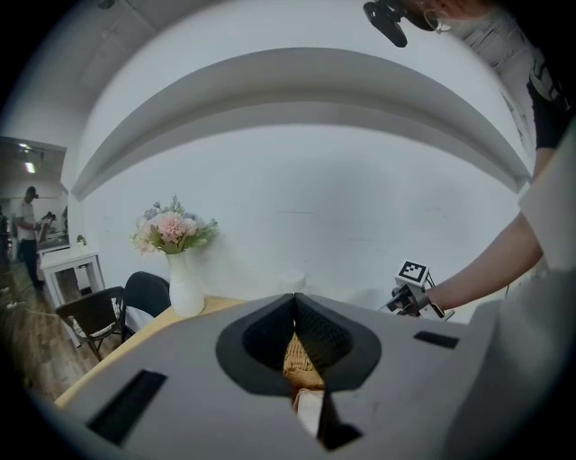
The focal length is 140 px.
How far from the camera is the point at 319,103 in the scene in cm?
35.3

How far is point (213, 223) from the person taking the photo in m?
0.41

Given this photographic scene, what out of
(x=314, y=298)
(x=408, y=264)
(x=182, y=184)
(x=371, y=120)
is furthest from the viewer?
(x=182, y=184)

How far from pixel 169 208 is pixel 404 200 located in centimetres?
72.9

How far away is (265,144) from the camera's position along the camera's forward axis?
1.245ft

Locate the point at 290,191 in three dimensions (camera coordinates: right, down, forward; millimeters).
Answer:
(0, -107, 386)

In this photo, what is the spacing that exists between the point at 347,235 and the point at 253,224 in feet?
0.93

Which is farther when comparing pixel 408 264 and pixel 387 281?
pixel 387 281

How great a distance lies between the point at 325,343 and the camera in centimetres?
6.7

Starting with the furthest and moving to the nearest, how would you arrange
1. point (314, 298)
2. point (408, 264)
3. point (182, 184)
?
point (182, 184)
point (408, 264)
point (314, 298)

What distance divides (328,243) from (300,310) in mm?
312

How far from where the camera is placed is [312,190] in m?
0.38

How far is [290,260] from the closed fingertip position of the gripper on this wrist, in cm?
29.5

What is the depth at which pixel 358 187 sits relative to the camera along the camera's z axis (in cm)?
36.9

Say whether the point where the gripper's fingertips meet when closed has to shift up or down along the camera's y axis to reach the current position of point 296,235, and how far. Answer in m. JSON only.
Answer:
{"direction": "up", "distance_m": 0.032}

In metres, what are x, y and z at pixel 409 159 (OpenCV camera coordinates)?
(0.403, -0.236, 0.345)

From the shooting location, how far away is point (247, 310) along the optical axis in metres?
0.08

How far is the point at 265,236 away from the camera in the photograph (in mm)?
402

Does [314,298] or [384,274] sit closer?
[314,298]

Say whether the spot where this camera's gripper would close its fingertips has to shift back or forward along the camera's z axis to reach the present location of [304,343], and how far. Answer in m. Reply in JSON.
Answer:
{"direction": "back", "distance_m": 0.022}

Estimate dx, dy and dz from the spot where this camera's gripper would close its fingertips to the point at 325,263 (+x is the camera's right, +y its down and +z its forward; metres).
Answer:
(0.097, 0.053, 0.284)

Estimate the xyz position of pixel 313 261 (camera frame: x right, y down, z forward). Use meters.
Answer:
(0.070, 0.101, 0.396)

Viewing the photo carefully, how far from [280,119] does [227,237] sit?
422 mm

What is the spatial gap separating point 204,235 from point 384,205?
0.59m

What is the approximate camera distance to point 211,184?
40.4cm

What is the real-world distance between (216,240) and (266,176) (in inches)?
10.36

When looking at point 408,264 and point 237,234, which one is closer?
point 408,264
